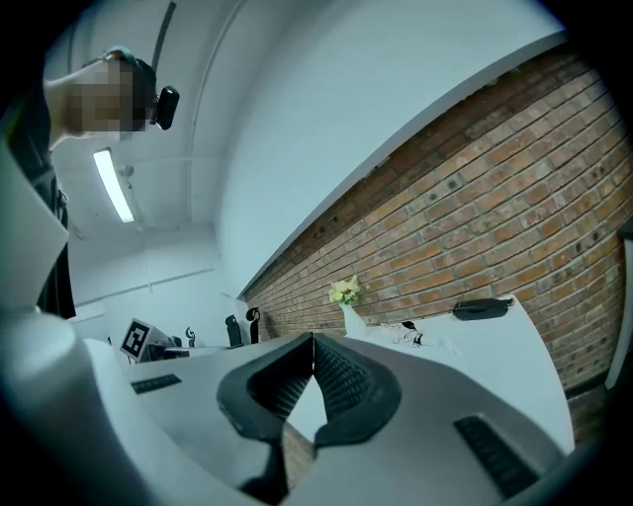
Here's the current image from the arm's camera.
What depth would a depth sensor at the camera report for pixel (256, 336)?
Its depth is about 1574 millimetres.
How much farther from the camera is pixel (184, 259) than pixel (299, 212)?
1319 millimetres behind.
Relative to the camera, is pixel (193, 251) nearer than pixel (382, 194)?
no
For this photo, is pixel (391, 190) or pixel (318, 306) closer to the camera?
Closer: pixel (391, 190)
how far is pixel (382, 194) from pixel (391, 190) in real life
~42 millimetres
